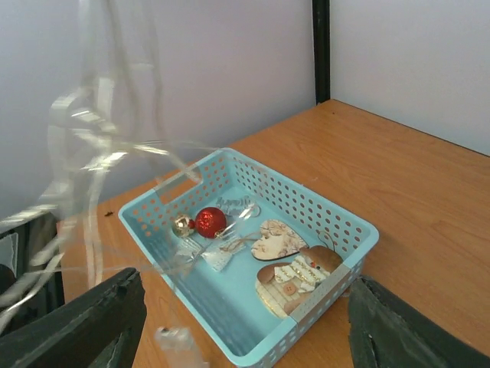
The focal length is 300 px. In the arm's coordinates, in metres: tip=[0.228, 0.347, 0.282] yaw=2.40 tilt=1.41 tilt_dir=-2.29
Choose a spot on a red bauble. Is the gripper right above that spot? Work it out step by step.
Red bauble: at (210, 220)
Going straight down, the gripper lands: below the picture
Gap right in the picture ≈ -0.091 m
Gap up in the picture ≈ 0.268 m
Picture right, in the arm's axes = (cos(yaw), sin(yaw)) = (cos(2.40), sin(2.40)) = (-0.737, 0.675)
Picture up, in the arm's axes = (-sin(yaw), cos(yaw)) = (-0.675, -0.737)
Move = gap right * picture right + gap up * picture up = -0.091 * (-0.737, 0.675) + 0.268 * (-0.675, -0.737) = (-0.114, -0.259) m
Target = tip + move = (0.228, 0.347) + (-0.114, -0.259) = (0.114, 0.088) m
Length of the move = sqrt((-0.114)^2 + (-0.259)^2) = 0.283 m
Lined up (within 0.02 m)? 0.283 >= 0.02, so no
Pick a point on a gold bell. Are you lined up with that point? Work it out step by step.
Gold bell: at (182, 226)
Going straight down, the gripper lands: below the picture
Gap right in the picture ≈ -0.137 m
Gap up in the picture ≈ 0.273 m
Picture right, in the arm's axes = (cos(yaw), sin(yaw)) = (cos(2.40), sin(2.40)) = (-0.737, 0.675)
Picture up, in the arm's axes = (-sin(yaw), cos(yaw)) = (-0.675, -0.737)
Move = gap right * picture right + gap up * picture up = -0.137 * (-0.737, 0.675) + 0.273 * (-0.675, -0.737) = (-0.083, -0.294) m
Target = tip + move = (0.228, 0.347) + (-0.083, -0.294) = (0.145, 0.053) m
Length of the move = sqrt((-0.083)^2 + (-0.294)^2) = 0.305 m
Lined up (within 0.02 m)? 0.305 >= 0.02, so no
